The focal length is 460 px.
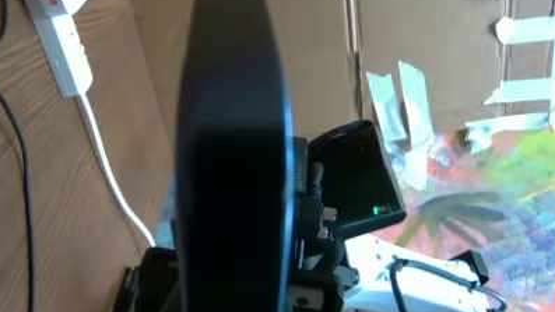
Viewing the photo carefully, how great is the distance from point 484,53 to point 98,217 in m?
0.843

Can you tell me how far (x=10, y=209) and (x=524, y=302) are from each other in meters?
1.419

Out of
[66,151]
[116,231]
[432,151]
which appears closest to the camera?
[66,151]

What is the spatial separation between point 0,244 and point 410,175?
936 mm

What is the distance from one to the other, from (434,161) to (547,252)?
460 millimetres

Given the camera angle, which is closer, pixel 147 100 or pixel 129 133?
pixel 129 133

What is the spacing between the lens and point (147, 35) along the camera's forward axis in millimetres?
919

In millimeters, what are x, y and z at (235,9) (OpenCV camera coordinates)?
(-7, -24, 74)

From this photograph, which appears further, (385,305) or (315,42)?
(315,42)

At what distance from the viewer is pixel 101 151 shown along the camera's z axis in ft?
2.055

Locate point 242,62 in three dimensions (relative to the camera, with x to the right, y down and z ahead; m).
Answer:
(-0.005, -0.013, 0.061)

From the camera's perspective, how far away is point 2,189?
1.341 feet

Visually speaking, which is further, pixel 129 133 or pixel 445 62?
pixel 445 62

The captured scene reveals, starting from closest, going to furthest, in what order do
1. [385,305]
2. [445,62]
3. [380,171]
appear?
[380,171] < [385,305] < [445,62]

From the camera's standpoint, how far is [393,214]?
28.4 centimetres

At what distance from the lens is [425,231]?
123.6 cm

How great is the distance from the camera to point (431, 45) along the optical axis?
3.205 ft

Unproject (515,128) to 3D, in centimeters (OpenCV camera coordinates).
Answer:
(54.5, -6.6, 109.5)

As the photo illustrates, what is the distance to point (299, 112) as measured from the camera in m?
1.031

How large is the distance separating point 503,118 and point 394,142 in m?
0.249

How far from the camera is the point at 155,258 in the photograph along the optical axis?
0.224 metres

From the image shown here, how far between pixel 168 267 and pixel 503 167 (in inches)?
43.37

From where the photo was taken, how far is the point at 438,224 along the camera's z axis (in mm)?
1225
